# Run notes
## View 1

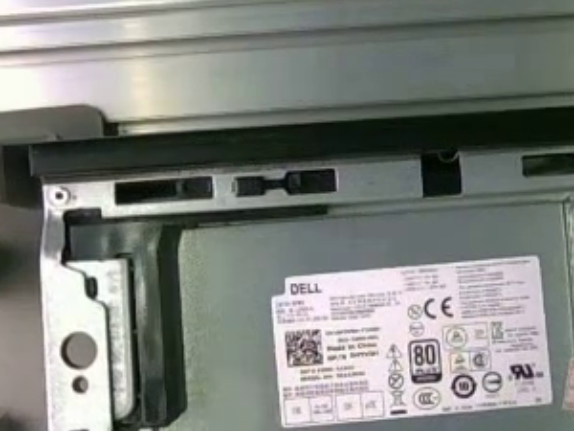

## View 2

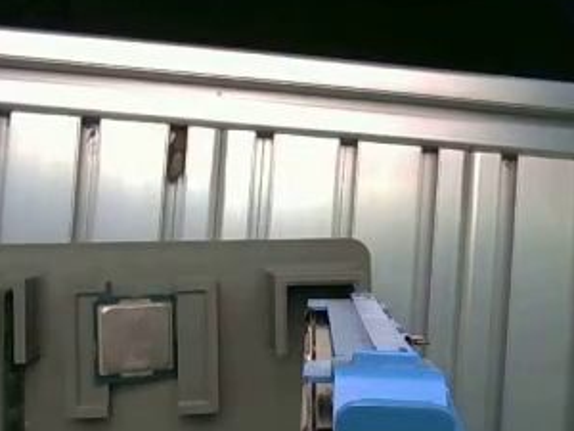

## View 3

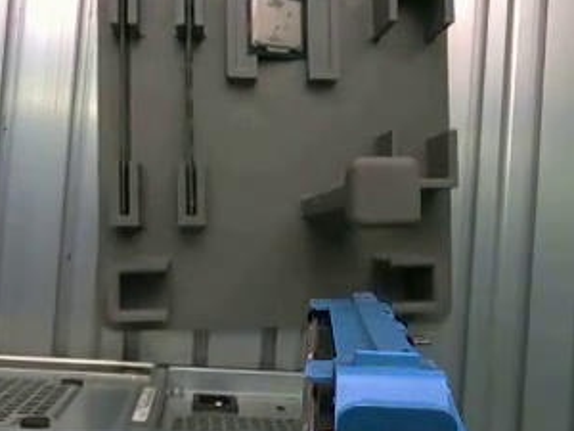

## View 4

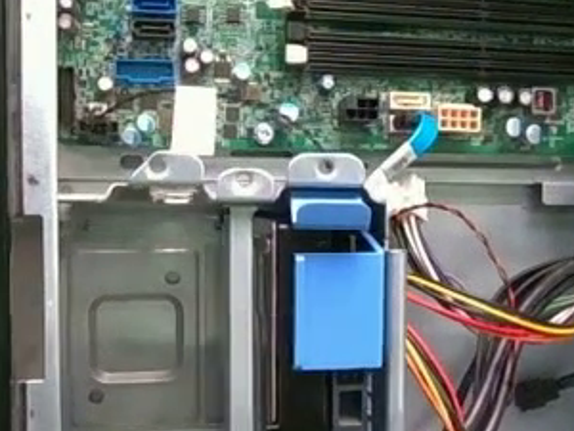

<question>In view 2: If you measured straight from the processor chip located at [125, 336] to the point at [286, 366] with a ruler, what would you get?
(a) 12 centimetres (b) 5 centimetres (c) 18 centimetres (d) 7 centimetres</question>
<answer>(d)</answer>
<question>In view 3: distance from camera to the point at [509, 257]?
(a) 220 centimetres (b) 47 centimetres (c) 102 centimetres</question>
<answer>(b)</answer>
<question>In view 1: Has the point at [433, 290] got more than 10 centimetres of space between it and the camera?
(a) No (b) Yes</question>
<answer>(b)</answer>
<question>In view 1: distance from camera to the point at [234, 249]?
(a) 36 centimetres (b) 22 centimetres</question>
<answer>(b)</answer>
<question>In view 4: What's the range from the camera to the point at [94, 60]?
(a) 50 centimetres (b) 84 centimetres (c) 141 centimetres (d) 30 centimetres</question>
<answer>(d)</answer>
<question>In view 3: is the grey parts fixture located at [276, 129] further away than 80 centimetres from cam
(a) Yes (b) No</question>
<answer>(b)</answer>
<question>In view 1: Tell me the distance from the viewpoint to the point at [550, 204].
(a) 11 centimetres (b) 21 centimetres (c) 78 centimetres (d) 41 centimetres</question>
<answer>(b)</answer>
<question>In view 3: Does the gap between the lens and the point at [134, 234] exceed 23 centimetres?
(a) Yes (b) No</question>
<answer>(a)</answer>
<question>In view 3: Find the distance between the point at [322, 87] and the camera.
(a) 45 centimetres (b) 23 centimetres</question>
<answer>(a)</answer>
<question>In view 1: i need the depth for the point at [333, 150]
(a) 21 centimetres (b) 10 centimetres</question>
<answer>(a)</answer>
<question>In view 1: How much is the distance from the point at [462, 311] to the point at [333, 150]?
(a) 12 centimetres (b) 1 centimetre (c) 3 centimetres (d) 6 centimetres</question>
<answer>(d)</answer>
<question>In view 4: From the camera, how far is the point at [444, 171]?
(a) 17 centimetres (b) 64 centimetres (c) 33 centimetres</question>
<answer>(c)</answer>
